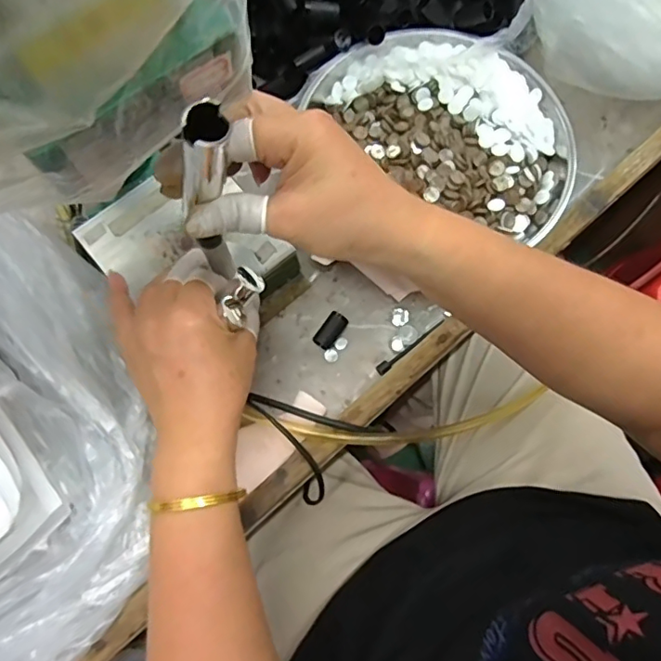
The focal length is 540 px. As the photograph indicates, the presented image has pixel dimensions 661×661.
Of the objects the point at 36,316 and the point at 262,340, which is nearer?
the point at 36,316

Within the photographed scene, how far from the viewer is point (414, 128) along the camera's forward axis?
1.523 feet

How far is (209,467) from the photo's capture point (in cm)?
30.7

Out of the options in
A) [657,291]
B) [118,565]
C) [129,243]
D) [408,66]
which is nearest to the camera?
[118,565]

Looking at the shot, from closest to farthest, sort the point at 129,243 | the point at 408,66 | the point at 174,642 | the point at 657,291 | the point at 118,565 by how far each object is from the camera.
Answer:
the point at 174,642 < the point at 118,565 < the point at 129,243 < the point at 408,66 < the point at 657,291

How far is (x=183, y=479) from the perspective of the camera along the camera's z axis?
0.31 meters

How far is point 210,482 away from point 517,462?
303mm

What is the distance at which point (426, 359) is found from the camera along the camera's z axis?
417mm

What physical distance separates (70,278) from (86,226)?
42 millimetres

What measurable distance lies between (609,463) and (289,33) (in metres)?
0.47

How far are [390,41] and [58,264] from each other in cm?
33.7

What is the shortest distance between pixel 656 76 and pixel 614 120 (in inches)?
2.27

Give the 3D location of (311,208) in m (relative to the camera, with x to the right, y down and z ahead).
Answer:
(-0.009, -0.060, 0.266)

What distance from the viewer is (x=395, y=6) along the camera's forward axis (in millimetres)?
462

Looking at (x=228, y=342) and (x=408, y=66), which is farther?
(x=408, y=66)

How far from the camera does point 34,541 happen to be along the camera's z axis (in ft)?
1.22

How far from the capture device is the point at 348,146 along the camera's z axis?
0.27 m

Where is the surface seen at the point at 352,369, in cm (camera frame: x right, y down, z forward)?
(1.8, 3.1, 43.9)

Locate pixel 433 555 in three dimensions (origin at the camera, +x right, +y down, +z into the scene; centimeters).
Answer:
(7.2, 15.8, 38.0)

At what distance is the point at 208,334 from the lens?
316 mm

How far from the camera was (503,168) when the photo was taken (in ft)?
1.46

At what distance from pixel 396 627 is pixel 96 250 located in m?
0.34

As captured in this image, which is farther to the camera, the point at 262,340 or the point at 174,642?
the point at 262,340
